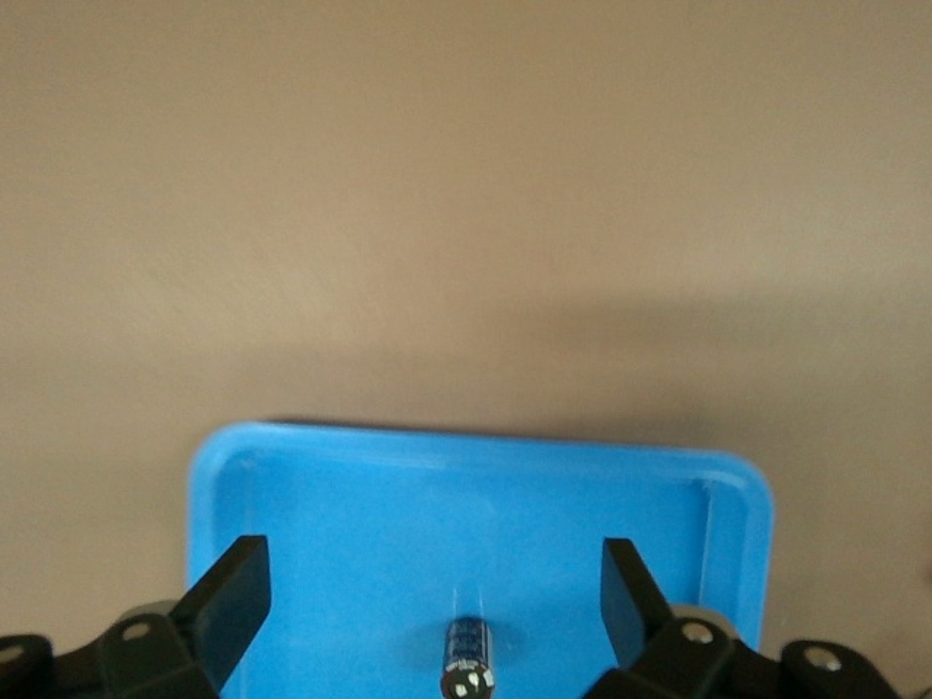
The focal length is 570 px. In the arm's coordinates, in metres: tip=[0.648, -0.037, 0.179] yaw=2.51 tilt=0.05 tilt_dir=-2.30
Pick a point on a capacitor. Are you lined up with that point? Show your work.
Capacitor: pixel (468, 677)
Going straight down, the gripper lands at: (451, 454)
Gap right in the picture ≈ 0.008 m
Gap up in the picture ≈ -0.122 m
Picture right, in the arm's axes = (cos(yaw), sin(yaw)) = (cos(2.51), sin(2.51)) = (-0.807, 0.590)
Picture up, in the arm's axes = (-sin(yaw), cos(yaw)) = (-0.590, -0.807)
Move = gap right * picture right + gap up * picture up = 0.008 * (-0.807, 0.590) + (-0.122) * (-0.590, -0.807) = (0.066, 0.103) m
Target = tip + move = (0.648, -0.037) + (0.066, 0.103) = (0.714, 0.066) m
Distance to move = sqrt(0.066^2 + 0.103^2) = 0.122 m
Lined up (within 0.02 m)? 0.122 >= 0.02, so no
